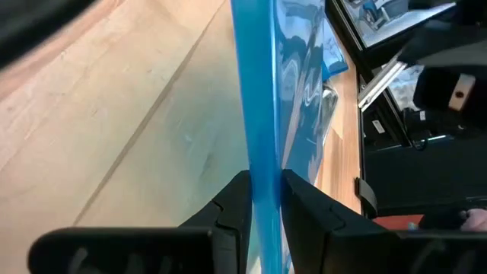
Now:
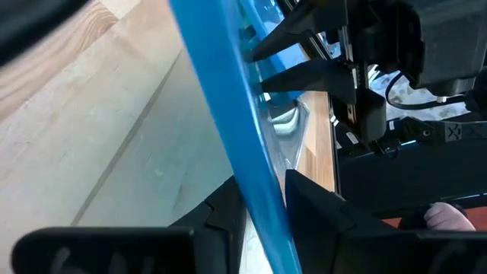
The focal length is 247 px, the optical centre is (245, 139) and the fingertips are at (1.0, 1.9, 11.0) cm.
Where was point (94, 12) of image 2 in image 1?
out of view
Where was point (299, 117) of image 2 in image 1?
[327, 100]
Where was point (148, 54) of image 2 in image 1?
[180, 18]
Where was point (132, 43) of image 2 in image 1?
[164, 4]
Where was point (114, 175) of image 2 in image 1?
[145, 136]
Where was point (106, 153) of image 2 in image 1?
[137, 113]
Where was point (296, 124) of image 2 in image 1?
[324, 107]
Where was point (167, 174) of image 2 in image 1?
[196, 141]
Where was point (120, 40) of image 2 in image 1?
[153, 0]
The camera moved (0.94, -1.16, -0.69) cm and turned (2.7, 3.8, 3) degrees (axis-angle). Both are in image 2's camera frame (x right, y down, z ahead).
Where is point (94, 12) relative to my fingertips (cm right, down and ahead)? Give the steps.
In image 1: out of view, so can't triangulate
Depth by eye ≈ 15.2 cm
Right of the camera = (x - centre x) × depth / focal length = (94 - 245) × 15.2 / 247 = -9.3 cm
Down from the camera = (y - centre y) × depth / focal length = (12 - 139) × 15.2 / 247 = -7.8 cm
Offset = (right, down, depth) - fingertips = (-9.3, -7.8, 15.2) - (1.0, 1.9, 11.0) = (-10.3, -9.7, 4.2) cm
Would the fingertips close on that exact spot? no
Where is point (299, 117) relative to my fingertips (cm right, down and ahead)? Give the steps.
In image 1: (327, 100)
Lens distortion: small
Without the rotation = (327, 100) rotated by (-2.7, -3.8, -3) degrees = (307, 109)
Parallax in x = 307 - 299 = 8 px, too small to triangulate
Depth by eye ≈ 33.7 cm
Right of the camera = (x - centre x) × depth / focal length = (299 - 245) × 33.7 / 247 = 7.4 cm
Down from the camera = (y - centre y) × depth / focal length = (117 - 139) × 33.7 / 247 = -3.0 cm
Offset = (right, down, depth) - fingertips = (7.4, -3.0, 33.7) - (1.0, 1.9, 11.0) = (6.4, -4.9, 22.7) cm
Would the fingertips close on that exact spot? no
